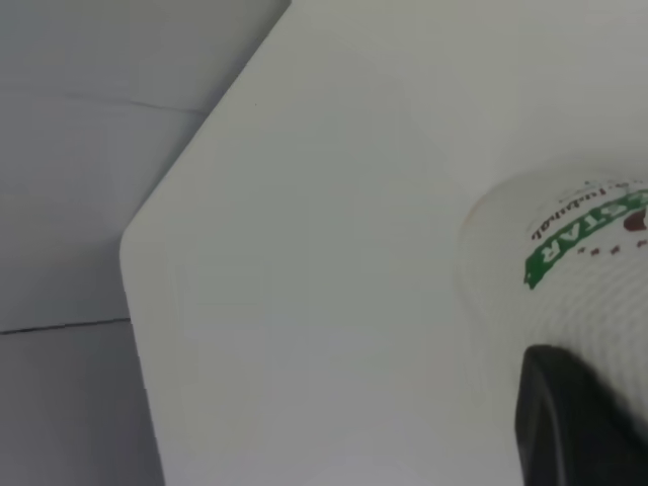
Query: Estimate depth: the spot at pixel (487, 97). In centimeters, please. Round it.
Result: Roughly 27 centimeters.
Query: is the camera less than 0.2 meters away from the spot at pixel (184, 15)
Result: Nope.
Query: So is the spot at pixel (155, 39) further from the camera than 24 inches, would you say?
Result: Nope.
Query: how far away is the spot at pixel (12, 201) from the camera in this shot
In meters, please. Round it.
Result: Somewhere near 0.53 meters.
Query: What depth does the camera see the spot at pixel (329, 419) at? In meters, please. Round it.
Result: About 0.37 meters.
